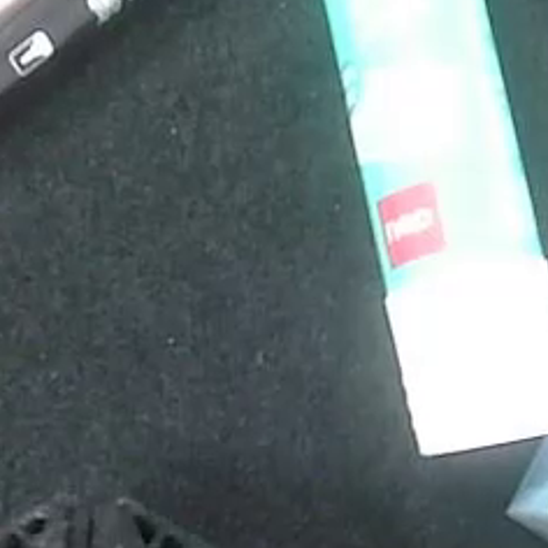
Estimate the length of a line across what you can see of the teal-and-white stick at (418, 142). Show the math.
Physical size ≈ 1.8 cm
Opposite edges: (356, 156), (510, 123)
Size in pixels = √((510 − 356)² + (156 − 123)²) = 157 px
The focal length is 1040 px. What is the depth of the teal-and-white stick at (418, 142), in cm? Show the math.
Depth = focal length × physical size ÷ size in pixels = 1040 × 1.8 ÷ 157 = 11.9 cm
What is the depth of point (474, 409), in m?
0.119
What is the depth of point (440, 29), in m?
0.123
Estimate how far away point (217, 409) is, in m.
0.141
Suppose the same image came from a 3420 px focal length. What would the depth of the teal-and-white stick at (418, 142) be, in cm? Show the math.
Depth = focal length × physical size ÷ size in pixels = 3420 × 1.8 ÷ 157 = 39.2 cm
